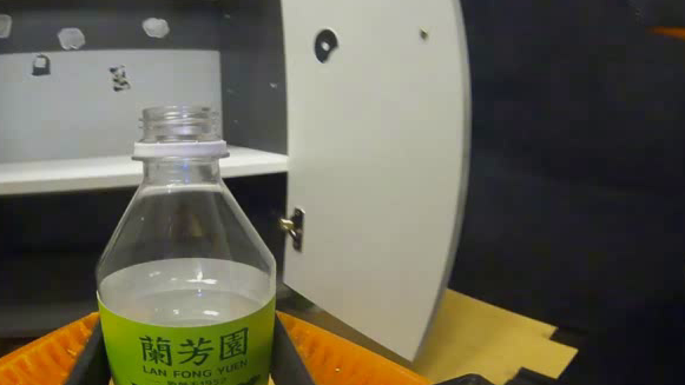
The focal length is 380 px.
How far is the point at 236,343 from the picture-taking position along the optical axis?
102mm

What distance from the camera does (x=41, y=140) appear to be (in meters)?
0.461

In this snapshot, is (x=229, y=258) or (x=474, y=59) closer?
(x=229, y=258)

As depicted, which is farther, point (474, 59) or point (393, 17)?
point (474, 59)

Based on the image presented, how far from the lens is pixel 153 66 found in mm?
565

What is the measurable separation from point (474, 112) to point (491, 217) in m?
0.333

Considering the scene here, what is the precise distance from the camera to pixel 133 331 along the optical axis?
89mm

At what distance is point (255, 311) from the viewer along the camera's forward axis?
0.353 feet

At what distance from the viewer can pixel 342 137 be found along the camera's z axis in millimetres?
398

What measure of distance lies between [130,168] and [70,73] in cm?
29.2

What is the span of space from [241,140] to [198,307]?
0.560 metres

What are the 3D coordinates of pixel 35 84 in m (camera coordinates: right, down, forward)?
(-0.477, -0.198, 0.430)

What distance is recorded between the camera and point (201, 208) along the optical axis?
10.3cm

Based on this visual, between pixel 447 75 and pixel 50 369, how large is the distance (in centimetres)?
31.6

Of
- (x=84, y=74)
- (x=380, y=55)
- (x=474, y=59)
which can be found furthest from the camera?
(x=474, y=59)

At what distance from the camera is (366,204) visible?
38.6cm

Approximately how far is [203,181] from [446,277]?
0.272 meters

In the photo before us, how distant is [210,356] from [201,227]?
0.144 ft

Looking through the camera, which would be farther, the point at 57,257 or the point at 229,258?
the point at 57,257

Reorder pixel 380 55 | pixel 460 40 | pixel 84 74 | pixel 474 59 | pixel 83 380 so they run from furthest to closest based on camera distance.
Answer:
pixel 474 59, pixel 84 74, pixel 380 55, pixel 460 40, pixel 83 380

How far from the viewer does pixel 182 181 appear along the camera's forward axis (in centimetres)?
10.1

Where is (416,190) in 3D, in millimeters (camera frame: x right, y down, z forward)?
(67, -1, 333)

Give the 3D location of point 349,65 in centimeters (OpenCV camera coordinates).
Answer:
(1.4, -14.4, 37.0)
